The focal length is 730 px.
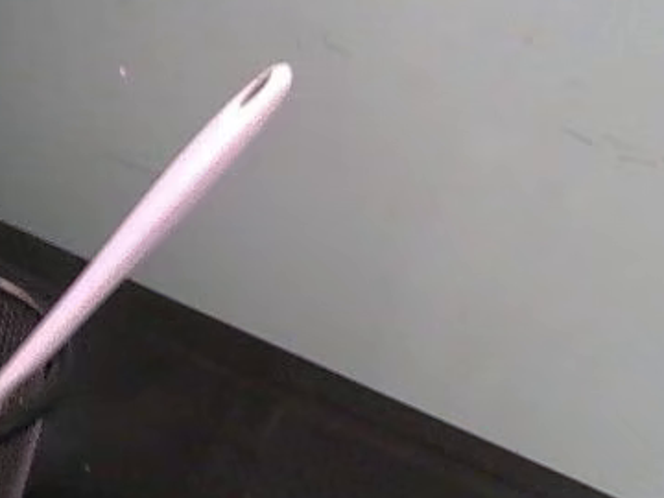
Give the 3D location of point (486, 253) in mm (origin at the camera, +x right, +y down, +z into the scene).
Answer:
(143, 5, 710)

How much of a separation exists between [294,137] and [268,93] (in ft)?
1.71

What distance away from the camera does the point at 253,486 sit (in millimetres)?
331

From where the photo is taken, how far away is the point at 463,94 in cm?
66.5

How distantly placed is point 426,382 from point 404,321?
0.07 meters

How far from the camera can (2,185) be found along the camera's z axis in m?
0.78

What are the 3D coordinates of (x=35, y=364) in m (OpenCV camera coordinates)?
(-0.086, 0.034, 0.201)

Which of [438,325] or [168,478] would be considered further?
[438,325]

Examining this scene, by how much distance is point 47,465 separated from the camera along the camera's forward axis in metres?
0.30

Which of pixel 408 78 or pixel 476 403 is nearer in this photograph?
pixel 408 78

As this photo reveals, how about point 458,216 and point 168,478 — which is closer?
point 168,478

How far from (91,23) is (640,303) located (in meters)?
0.59

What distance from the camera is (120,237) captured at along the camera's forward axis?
0.20 metres

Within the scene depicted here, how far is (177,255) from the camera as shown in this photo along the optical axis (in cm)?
77.1

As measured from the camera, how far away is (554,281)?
707 millimetres

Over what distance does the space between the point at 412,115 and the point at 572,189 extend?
15.6cm

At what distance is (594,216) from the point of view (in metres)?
0.68
